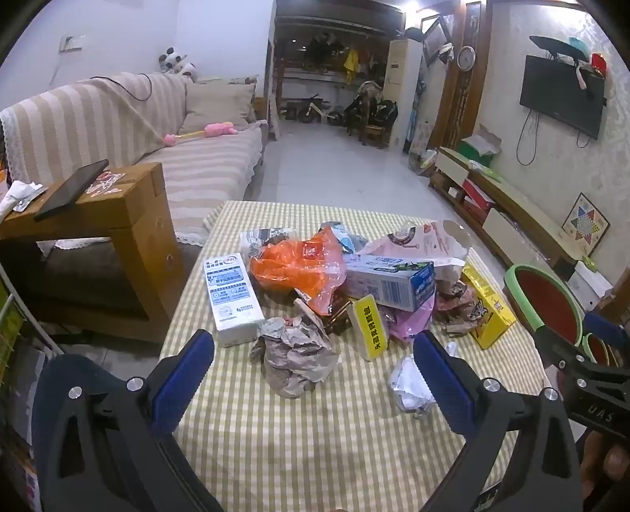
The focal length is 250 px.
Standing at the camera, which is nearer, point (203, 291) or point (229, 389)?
point (229, 389)

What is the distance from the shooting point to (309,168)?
1.978 m

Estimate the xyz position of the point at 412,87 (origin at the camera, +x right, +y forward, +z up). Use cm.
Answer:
(122.8, 242.9, 213.6)

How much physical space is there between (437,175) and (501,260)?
3.240 ft

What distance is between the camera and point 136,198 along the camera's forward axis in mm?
228

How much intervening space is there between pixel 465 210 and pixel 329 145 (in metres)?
1.765

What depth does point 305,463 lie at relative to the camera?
0.160 meters

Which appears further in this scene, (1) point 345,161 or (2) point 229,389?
(1) point 345,161

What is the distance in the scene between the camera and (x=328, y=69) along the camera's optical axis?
357.9 centimetres

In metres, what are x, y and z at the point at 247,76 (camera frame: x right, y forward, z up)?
(-0.531, 1.549, 1.444)

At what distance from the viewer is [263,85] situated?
163.2cm

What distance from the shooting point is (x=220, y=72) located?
1488 millimetres

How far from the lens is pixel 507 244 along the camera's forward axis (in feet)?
3.796

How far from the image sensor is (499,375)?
23.3 cm

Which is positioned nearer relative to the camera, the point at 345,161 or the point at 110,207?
the point at 110,207

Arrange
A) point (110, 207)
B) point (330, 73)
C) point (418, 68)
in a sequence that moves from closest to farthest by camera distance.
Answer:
point (110, 207) < point (418, 68) < point (330, 73)

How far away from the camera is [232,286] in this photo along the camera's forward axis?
0.863 ft

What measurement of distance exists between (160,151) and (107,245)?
2.795 ft

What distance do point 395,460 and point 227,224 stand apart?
16.79 inches

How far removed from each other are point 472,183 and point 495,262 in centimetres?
58.9

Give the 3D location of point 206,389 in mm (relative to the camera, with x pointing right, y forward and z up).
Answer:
(-107, 201, -130)

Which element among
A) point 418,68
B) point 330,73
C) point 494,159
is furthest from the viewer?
point 330,73

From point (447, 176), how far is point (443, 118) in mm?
942
